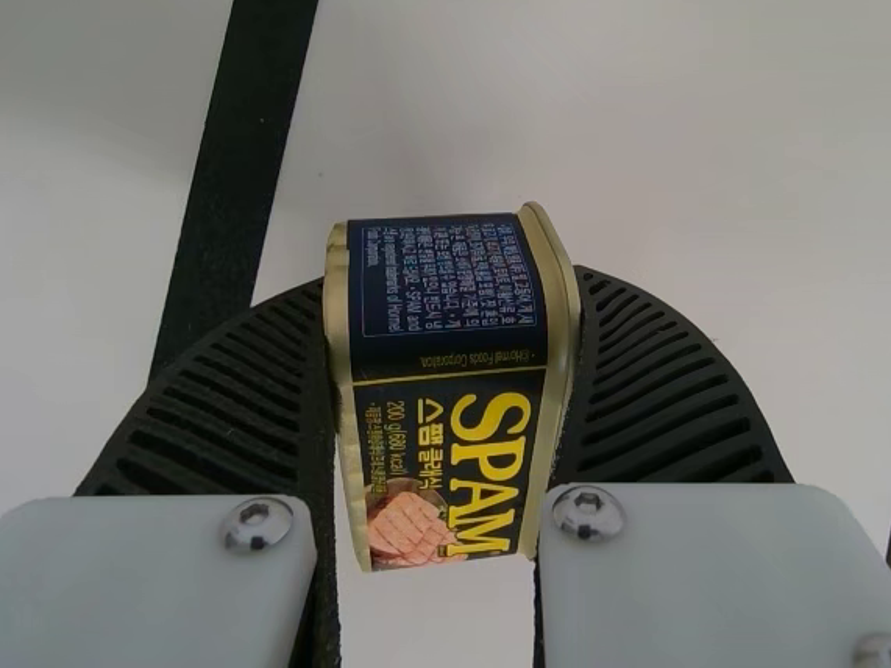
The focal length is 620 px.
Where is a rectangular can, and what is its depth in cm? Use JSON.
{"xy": [447, 372], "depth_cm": 10.7}
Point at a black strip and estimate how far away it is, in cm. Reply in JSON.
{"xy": [258, 138], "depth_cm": 19.0}
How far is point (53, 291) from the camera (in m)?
0.176
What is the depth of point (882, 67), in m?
0.271
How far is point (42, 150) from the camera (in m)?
0.173
